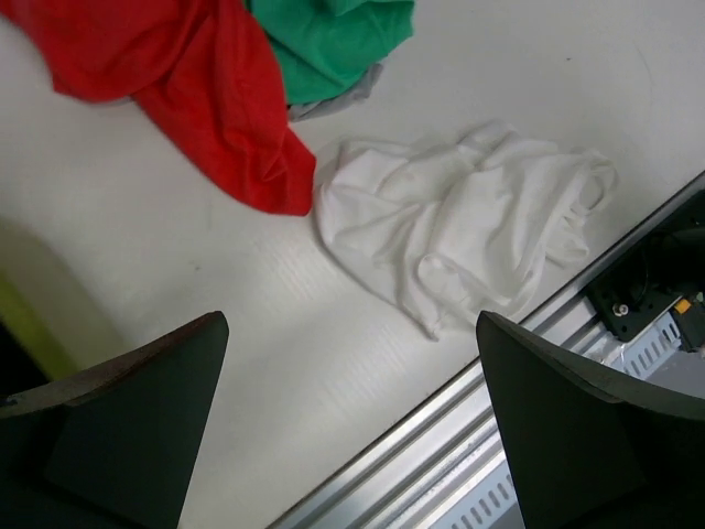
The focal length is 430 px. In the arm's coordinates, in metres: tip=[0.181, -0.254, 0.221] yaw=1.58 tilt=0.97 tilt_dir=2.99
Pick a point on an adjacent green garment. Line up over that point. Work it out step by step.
Adjacent green garment: pixel (326, 41)
Going straight down, the gripper lands at: (297, 310)
Offset right in the image: about 0.017 m
Offset up in the image: about 0.204 m
Image right, in the arm's axes = (cos(yaw), sin(yaw)) = (cos(1.58), sin(1.58)) = (-0.009, 1.000)
Image up, in the arm's axes = (-sin(yaw), cos(yaw)) = (-1.000, -0.009)
Move = offset right * image right + offset up * image up = 0.017 * (-0.009, 1.000) + 0.204 * (-1.000, -0.009) = (-0.204, 0.015) m
Goal = tip + move = (0.181, -0.254) + (-0.204, 0.015) = (-0.023, -0.239) m
Length of the move = sqrt((-0.204)^2 + 0.015^2) = 0.205 m
Lined up before moving (within 0.02 m)? 0.205 >= 0.02, so no
